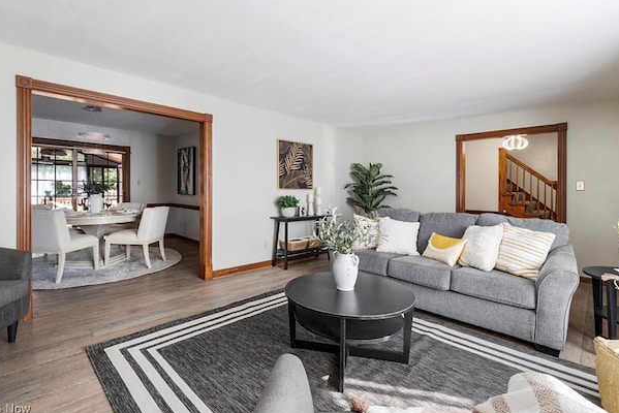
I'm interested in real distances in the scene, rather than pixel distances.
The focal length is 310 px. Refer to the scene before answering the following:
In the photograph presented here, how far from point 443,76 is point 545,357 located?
263 centimetres

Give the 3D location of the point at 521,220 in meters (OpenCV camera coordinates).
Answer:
(2.11, 0.14, 3.14)

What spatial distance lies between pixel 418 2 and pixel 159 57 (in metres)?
2.21

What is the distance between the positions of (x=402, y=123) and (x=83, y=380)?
5396mm

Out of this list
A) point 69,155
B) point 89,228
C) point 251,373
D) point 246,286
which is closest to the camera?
point 251,373

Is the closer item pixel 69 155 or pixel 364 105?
pixel 364 105

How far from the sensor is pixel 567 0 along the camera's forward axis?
193 centimetres

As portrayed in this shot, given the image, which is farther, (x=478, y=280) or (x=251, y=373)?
(x=478, y=280)

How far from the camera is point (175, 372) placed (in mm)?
2012

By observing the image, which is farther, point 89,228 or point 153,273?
point 89,228

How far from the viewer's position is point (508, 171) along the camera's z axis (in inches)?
272

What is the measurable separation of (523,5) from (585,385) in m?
2.41

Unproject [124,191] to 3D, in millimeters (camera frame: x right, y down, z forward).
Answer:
(-4068, -332, 6743)

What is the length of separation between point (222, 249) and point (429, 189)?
3693mm

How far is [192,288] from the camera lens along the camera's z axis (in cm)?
368

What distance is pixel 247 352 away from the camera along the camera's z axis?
7.45 feet

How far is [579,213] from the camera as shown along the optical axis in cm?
423

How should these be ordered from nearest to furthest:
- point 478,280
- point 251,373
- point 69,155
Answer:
point 251,373 < point 478,280 < point 69,155

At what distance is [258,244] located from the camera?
470 centimetres

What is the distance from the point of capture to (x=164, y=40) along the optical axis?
8.09 ft

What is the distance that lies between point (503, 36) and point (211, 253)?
3.78 metres

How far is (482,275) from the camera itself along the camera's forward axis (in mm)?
2686

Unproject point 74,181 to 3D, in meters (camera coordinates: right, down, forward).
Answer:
(-4.93, -0.53, 6.42)
